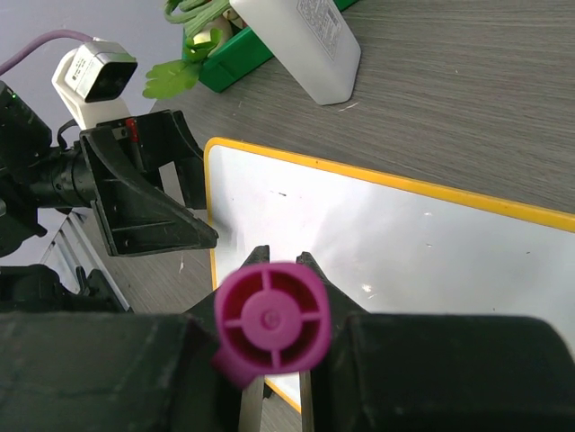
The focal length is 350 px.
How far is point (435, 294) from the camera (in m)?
0.172
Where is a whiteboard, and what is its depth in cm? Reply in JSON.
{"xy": [402, 251], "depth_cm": 18.0}
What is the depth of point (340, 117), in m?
0.395
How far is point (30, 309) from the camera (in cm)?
40.2
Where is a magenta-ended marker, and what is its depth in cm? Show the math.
Pixel: (272, 306)
Opposite edges: (271, 264), (271, 373)
Apparent span = 373 − 264 = 109 px
Real span ≈ 1.6 cm
Distance = focal length × real span ÷ apparent span = 350 × 1.6 ÷ 109 = 5.1 cm
